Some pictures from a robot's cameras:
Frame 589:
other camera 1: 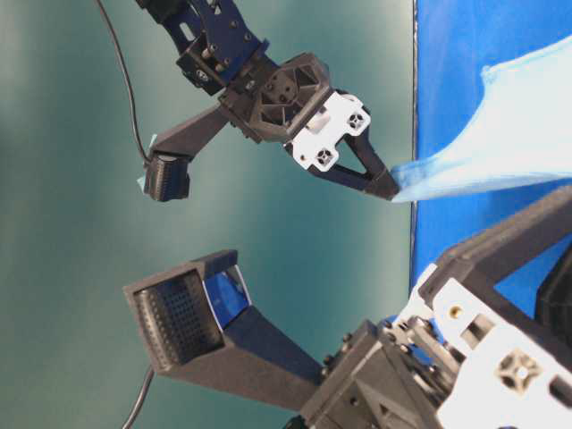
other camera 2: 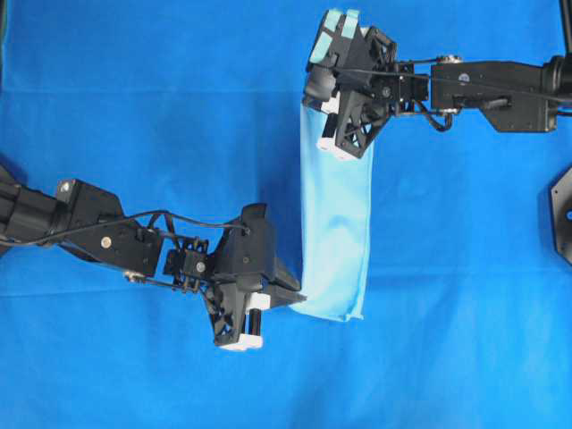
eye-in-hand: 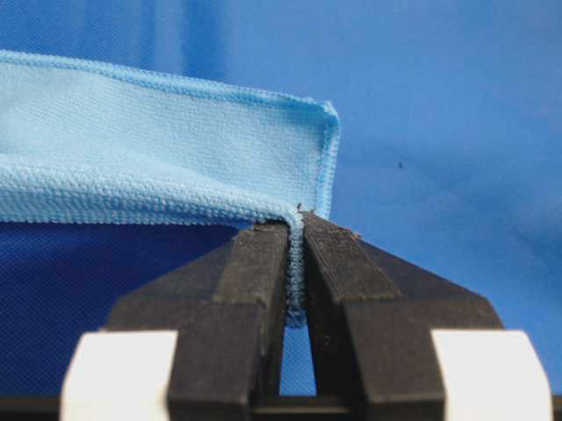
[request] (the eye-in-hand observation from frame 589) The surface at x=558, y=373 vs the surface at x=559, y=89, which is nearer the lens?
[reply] surface at x=558, y=373
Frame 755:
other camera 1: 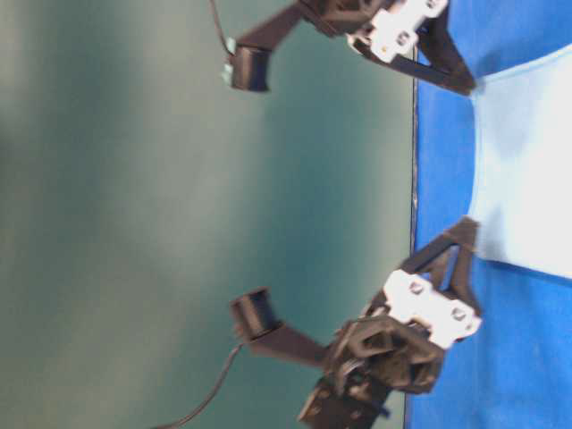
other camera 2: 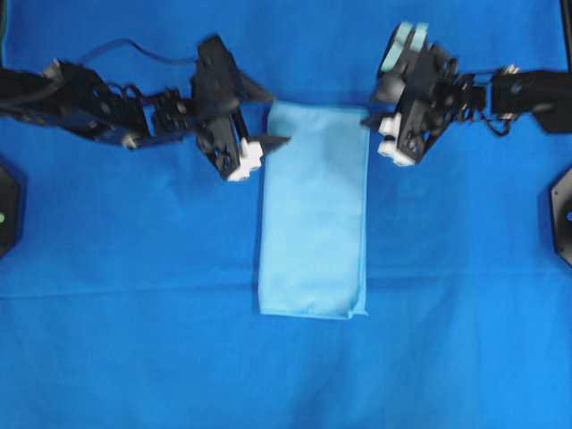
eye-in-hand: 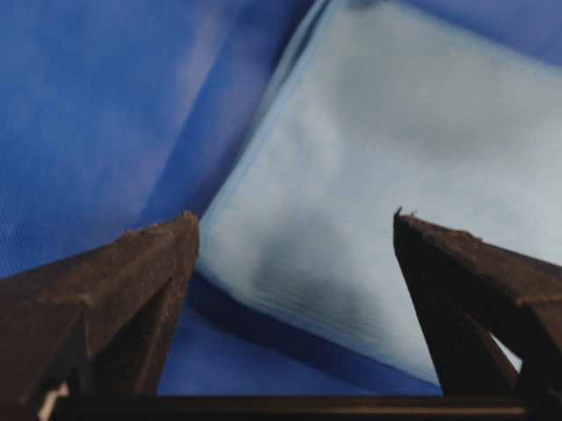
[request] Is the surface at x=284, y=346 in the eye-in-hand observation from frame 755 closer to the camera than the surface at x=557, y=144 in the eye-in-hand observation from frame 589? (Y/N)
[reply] Y.
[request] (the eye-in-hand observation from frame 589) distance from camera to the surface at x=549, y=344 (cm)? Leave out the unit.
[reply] 22.7
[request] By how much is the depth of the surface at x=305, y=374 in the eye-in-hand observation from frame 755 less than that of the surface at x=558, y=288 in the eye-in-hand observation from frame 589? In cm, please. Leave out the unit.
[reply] 5.8
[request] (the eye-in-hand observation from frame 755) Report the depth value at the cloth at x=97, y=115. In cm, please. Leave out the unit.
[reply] 21.8
